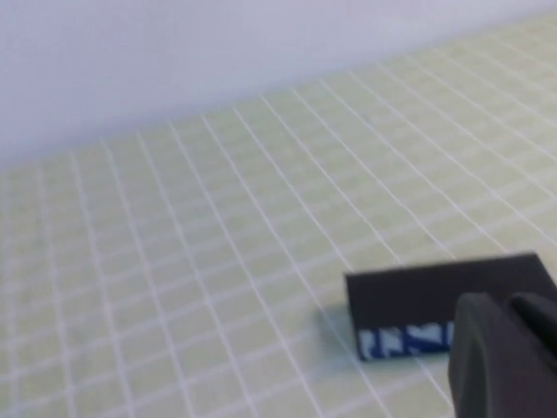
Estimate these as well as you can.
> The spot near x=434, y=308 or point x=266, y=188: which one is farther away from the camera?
Point x=266, y=188, by depth.
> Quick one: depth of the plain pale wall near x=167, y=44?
Roughly 808 millimeters.
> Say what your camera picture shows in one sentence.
A dark, box-like object with pale markings along its front sits on a pale surface with a grid of light lines, with part of a dark gripper at the lower right.
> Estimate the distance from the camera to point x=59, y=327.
Somewhere near 588 millimeters.
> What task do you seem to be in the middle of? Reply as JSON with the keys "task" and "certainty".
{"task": "possibly approaching or handling a dark box-like object on a surface with a grid pattern", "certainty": "low"}
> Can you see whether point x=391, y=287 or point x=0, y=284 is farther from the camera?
The farther one is point x=0, y=284.
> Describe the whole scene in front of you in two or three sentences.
A pale, slightly greenish surface crossed by a grid of lighter lines fills most of the view, with a plain pale area behind it at the top. On the right is a dark, box-like object with pale patches on its front side. Part of a dark gripper shows in the lower right corner, and the picture is somewhat blurry.
